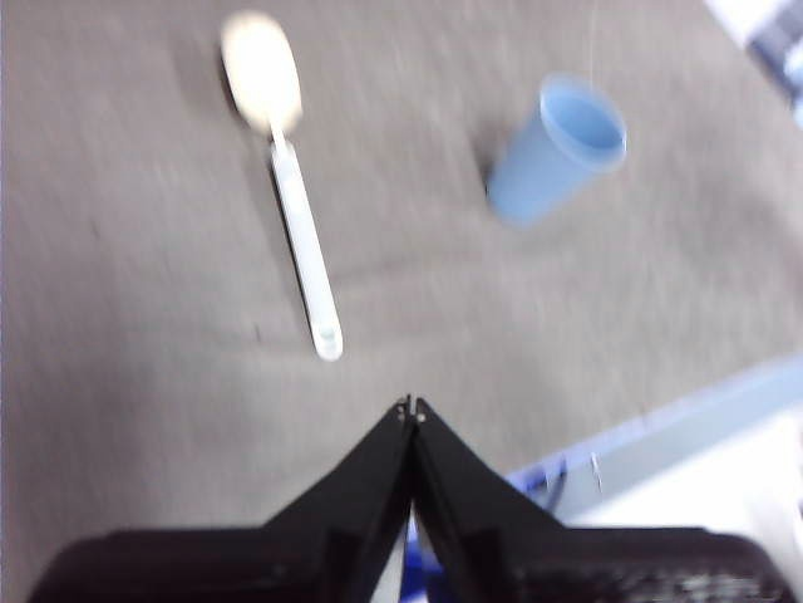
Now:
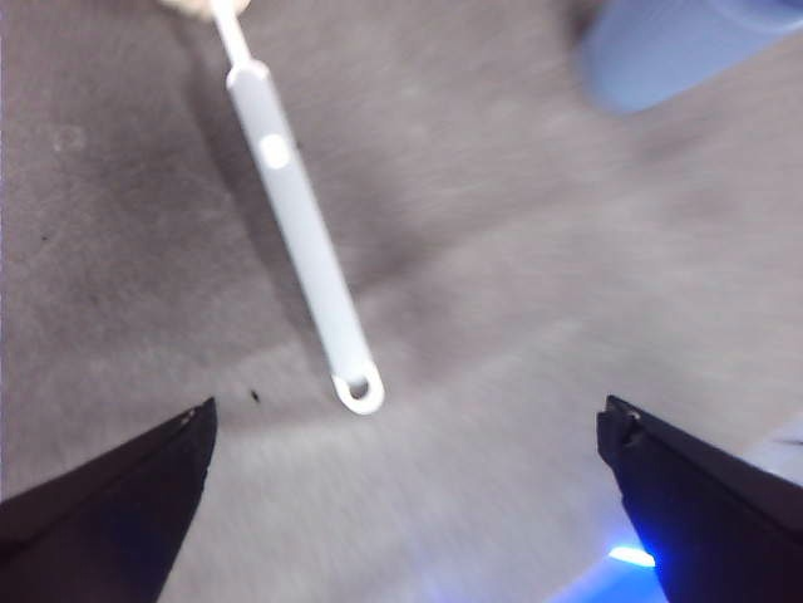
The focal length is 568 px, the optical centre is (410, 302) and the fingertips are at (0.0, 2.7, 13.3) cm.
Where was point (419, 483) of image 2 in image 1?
[361, 406]
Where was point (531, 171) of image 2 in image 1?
[452, 242]
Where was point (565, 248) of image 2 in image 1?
[470, 288]
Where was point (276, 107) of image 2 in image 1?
[301, 179]
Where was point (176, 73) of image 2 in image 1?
[239, 156]
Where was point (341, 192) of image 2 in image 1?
[331, 232]
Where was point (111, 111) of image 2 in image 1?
[195, 166]
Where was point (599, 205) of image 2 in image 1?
[493, 268]
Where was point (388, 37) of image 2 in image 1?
[369, 156]
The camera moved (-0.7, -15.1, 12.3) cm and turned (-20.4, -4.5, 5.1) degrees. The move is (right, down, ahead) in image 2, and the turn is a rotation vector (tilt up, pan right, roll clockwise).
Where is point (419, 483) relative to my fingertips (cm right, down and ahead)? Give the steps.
Same point in image 1: (361, 406)
Lens distortion: small
Without the rotation = (361, 406) rotated by (20.4, 4.5, -5.1) degrees = (407, 204)
Parallax in y = 204 - 483 = -279 px
Pixels from centre = 204 - 302 = -98 px
Depth = (focal length × move down - pixels from centre × move ahead) / parallax = (568 × (-15.1) - (-98) × 12.3) / (-279) = (-8576.8 - (-1205.4)) / (-279) = -7371.4 / (-279) = 26.4 cm
Right of the camera = (x - centre x) × depth / focal length = (419 - 410) × 26.4 / 568 = 0.4 cm
Down from the camera = (y - centre y) × depth / focal length = (483 - 302) × 26.4 / 568 = 8.4 cm
Offset = (right, down, depth) - fingertips = (0.4, 8.4, 26.4) - (0.0, 2.7, 13.3) = (0.4, 5.7, 13.1) cm
Is that point where the fingertips would close? no
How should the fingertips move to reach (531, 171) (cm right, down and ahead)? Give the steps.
Same point in image 1: (452, 242)
Lens distortion: small
Without the rotation = (452, 242) rotated by (20.4, 4.5, -5.1) degrees = (489, 12)
Parallax in y = 12 - 171 = -159 px
Pixels from centre = 12 - 302 = -290 px
Depth = (focal length × move down - pixels from centre × move ahead) / parallax = (568 × (-15.1) - (-290) × 12.3) / (-159) = (-8576.8 - (-3567)) / (-159) = -5009.8 / (-159) = 31.5 cm
Right of the camera = (x - centre x) × depth / focal length = (531 - 410) × 31.5 / 568 = 6.7 cm
Down from the camera = (y - centre y) × depth / focal length = (171 - 302) × 31.5 / 568 = -7.3 cm
Offset = (right, down, depth) - fingertips = (6.7, -7.3, 31.5) - (0.0, 2.7, 13.3) = (6.7, -10.0, 18.2) cm
Is that point where the fingertips would close? no
